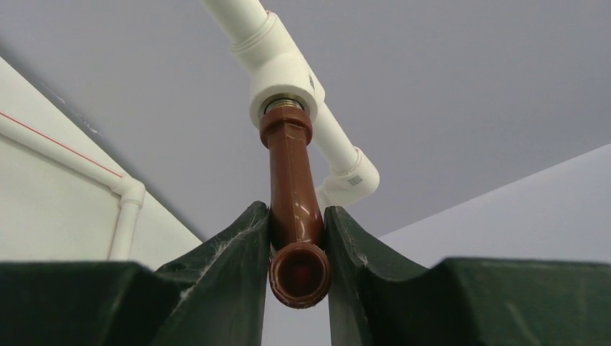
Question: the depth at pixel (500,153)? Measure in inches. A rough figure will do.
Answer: 22 in.

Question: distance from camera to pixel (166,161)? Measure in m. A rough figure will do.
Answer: 0.55 m.

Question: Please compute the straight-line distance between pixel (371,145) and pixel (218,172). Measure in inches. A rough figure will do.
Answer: 11 in.

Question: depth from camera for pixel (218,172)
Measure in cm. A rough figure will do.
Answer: 56 cm.

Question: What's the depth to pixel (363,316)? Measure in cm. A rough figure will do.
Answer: 7 cm.

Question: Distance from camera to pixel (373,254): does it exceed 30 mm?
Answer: Yep.

